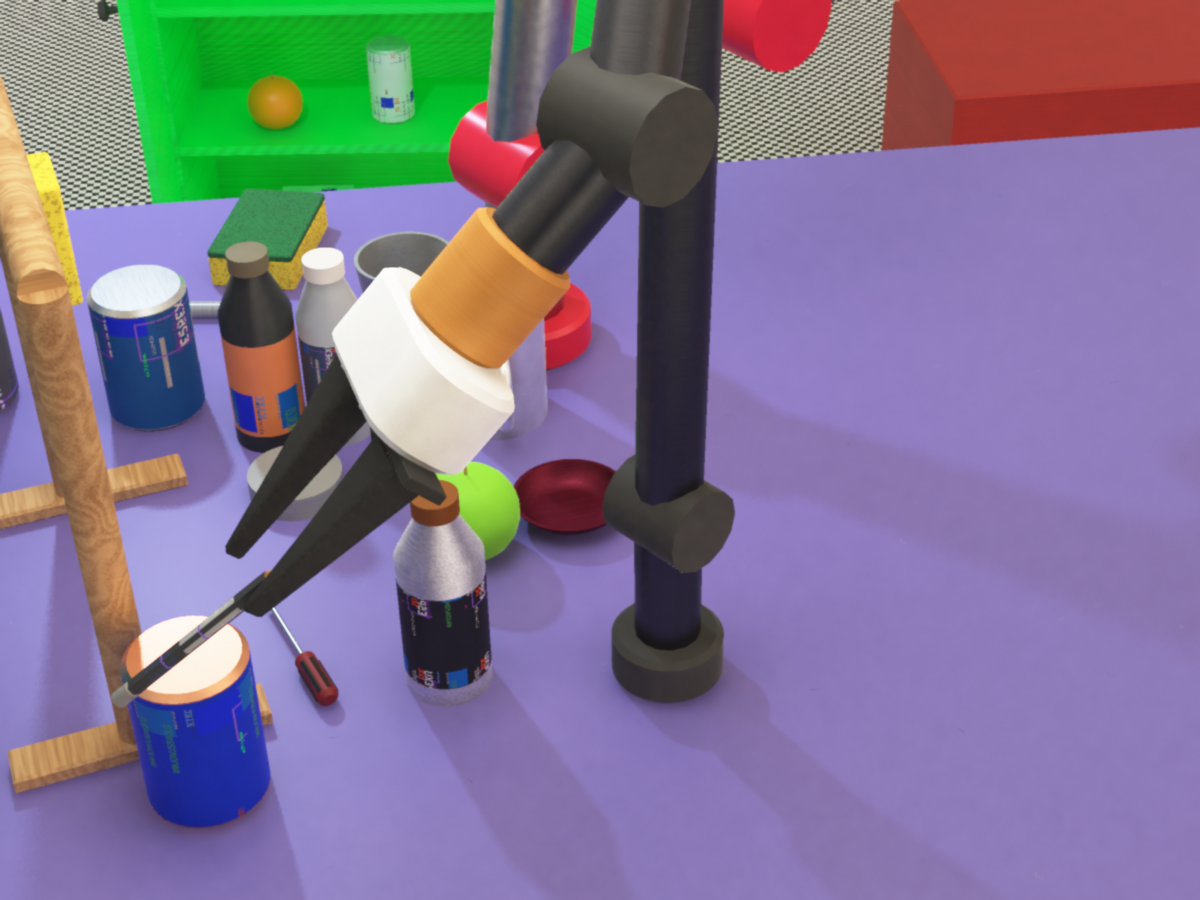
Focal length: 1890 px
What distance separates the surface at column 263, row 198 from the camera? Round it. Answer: It's roughly 1.7 meters from the lens.
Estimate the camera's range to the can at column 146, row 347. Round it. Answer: Close to 1.4 meters.
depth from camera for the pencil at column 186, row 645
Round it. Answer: Roughly 0.9 meters.
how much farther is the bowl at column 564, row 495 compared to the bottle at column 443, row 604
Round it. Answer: The bowl at column 564, row 495 is 0.2 meters farther back.
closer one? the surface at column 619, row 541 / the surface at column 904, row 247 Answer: Should be the surface at column 619, row 541.
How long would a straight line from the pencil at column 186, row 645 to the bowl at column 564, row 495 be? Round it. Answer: Close to 0.5 meters.
